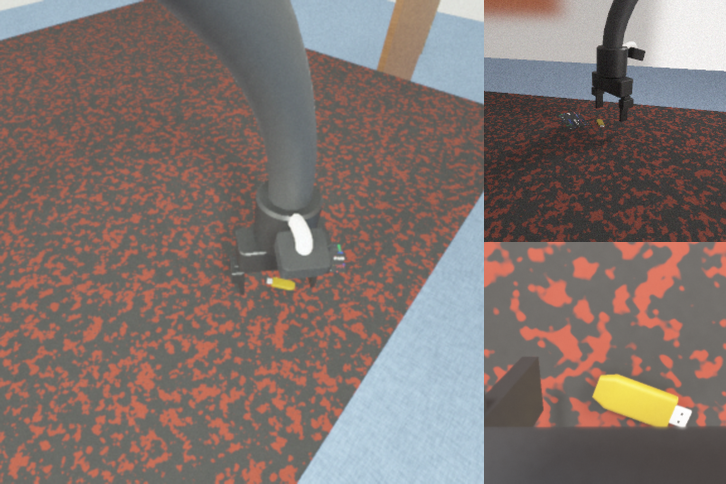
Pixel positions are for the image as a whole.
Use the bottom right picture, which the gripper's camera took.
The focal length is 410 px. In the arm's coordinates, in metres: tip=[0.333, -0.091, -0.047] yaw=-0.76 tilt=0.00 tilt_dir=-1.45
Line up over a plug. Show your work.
Plug: pixel (639, 401)
Where the gripper would land: (674, 351)
Offset right in the image: about -0.014 m
Offset up in the image: about -0.019 m
Image right, in the arm's axes = (cos(yaw), sin(yaw)) = (cos(-0.76), sin(-0.76)) = (0.725, -0.689)
Image up, in the arm's axes = (-sin(yaw), cos(yaw)) = (0.689, 0.725)
Move = offset right * image right + offset up * image up = -0.014 * (0.725, -0.689) + (-0.019) * (0.689, 0.725) = (-0.023, -0.004) m
New position = tip + move = (0.333, -0.091) + (-0.023, -0.004) = (0.310, -0.095) m
Distance to move = sqrt((-0.023)^2 + (-0.004)^2) = 0.023 m
Lined up before the move (within 0.02 m)? 0.023 >= 0.02, so no
